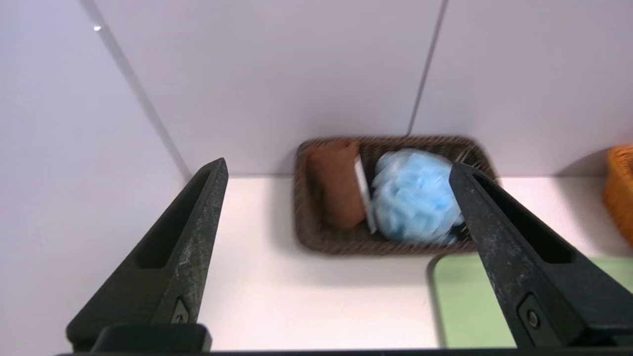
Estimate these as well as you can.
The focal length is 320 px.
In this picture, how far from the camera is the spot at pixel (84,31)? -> The depth is 36.8 centimeters.
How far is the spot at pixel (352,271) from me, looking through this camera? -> About 50.2 centimeters.
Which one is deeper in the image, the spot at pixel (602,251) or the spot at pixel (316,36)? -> The spot at pixel (602,251), I'd say.
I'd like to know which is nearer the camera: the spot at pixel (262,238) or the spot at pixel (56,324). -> The spot at pixel (56,324), by the look of it.
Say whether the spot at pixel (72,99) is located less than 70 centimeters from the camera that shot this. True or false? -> true
